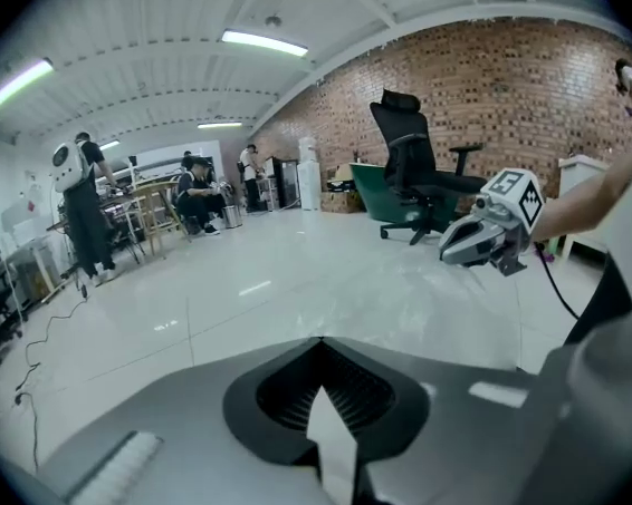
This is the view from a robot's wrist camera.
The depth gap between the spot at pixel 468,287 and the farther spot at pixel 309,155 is 7 feet.
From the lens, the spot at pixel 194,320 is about 2 feet away.
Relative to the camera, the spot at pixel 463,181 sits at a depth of 2 feet.
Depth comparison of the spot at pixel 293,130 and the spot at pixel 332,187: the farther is the spot at pixel 293,130.
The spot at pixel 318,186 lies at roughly 9 feet from the camera.
